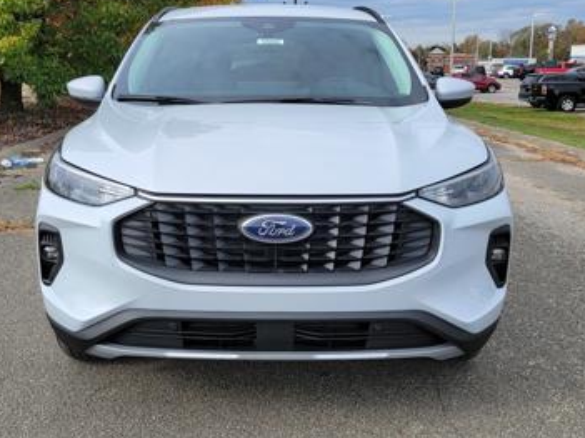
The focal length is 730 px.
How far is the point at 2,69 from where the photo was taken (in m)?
14.1

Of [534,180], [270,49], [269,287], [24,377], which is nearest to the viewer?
[269,287]

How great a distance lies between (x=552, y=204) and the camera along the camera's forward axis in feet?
26.9

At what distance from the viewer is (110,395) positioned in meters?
3.25

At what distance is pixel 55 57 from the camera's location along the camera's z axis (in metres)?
13.6

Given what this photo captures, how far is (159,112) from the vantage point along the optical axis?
3568mm

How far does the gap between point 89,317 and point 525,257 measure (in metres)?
3.90

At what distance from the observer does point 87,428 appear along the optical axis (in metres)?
2.96

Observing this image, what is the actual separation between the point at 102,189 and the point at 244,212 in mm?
594

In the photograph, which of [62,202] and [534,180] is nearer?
[62,202]

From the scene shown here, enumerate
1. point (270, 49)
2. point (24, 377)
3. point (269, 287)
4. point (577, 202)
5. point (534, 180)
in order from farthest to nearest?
point (534, 180), point (577, 202), point (270, 49), point (24, 377), point (269, 287)

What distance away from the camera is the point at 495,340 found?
3.94 metres

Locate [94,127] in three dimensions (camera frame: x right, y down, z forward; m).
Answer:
(-0.97, -0.45, 3.53)

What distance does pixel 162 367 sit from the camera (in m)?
3.53

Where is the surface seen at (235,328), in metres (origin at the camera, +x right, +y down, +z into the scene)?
(-0.21, 0.41, 2.73)

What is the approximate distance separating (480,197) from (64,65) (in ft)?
40.4

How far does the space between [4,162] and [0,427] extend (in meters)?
7.47

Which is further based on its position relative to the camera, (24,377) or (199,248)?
(24,377)

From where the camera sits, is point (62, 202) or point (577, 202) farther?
point (577, 202)

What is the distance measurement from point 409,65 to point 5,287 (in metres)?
2.92

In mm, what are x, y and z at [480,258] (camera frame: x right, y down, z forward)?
(748, 157, 2966)

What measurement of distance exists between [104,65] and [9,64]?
6.90ft

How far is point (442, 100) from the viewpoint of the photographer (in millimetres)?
4249
